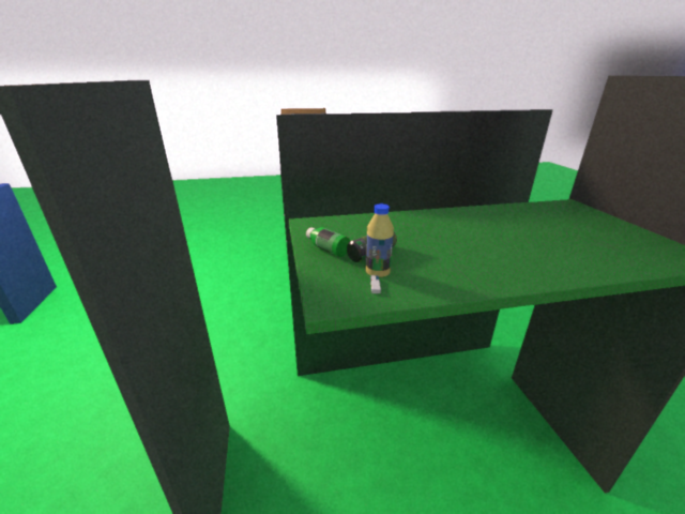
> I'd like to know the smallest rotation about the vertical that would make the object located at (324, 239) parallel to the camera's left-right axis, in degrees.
43
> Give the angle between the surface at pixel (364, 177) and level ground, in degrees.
90
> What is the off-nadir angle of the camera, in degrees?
62
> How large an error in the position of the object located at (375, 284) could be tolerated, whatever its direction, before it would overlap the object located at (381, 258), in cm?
1.1
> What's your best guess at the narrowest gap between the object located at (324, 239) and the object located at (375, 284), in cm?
12.0
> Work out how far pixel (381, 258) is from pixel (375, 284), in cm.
6.2
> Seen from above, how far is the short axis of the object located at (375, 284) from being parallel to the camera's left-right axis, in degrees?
1
